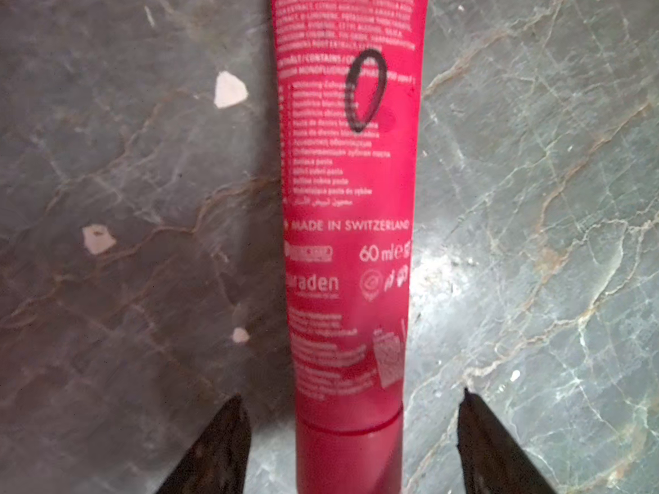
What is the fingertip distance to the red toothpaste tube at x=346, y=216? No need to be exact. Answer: 5 centimeters, roughly.
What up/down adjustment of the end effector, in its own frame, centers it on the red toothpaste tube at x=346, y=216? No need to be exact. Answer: Move 4 centimeters up.
